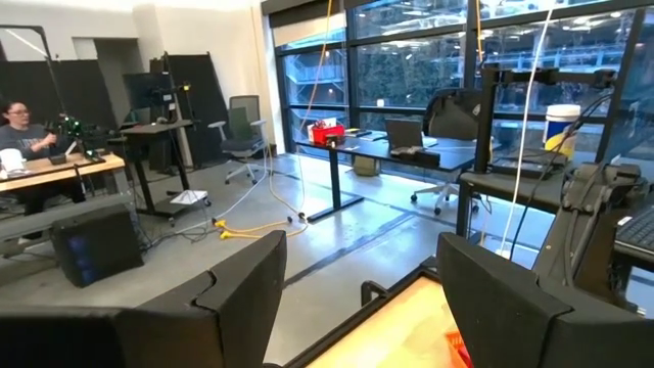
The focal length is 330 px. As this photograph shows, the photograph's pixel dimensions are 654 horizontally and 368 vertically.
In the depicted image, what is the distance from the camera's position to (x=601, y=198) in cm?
41.5

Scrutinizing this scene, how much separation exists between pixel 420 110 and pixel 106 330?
425.7 cm

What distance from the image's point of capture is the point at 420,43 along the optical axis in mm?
3790

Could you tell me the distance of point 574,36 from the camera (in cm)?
292.4

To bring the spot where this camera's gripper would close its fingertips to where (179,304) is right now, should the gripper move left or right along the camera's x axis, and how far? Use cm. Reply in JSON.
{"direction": "left", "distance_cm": 3.7}

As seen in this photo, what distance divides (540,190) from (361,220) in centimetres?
224.9

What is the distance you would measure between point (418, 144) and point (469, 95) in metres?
1.325

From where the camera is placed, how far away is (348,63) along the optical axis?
4.534m

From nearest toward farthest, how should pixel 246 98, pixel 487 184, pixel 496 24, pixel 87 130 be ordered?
pixel 487 184 < pixel 87 130 < pixel 496 24 < pixel 246 98

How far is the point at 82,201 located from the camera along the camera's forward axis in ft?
8.397

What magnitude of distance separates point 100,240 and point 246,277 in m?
2.923

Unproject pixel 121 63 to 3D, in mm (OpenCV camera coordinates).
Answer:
(-2687, -1586, 4207)

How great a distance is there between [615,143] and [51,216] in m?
3.180

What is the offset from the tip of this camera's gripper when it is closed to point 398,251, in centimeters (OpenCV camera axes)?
(54.0, 50.6, 257.3)

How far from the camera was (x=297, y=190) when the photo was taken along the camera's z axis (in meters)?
4.117

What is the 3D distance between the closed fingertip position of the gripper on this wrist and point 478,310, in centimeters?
4.1

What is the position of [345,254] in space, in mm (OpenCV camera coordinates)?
(128, 540, 2680)

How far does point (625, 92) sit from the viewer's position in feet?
2.766

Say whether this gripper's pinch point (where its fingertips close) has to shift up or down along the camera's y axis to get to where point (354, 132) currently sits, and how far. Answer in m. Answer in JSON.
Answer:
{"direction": "up", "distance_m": 0.576}

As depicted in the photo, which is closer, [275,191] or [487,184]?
[487,184]

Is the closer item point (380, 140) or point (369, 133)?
point (380, 140)

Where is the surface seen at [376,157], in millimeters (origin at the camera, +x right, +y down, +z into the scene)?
(337, -213, 2406)

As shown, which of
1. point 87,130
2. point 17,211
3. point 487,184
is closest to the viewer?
point 487,184

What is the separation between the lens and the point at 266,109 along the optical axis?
5320 millimetres

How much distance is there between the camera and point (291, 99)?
17.963 ft

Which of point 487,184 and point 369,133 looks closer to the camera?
point 487,184

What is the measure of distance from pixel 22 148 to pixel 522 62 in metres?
4.399
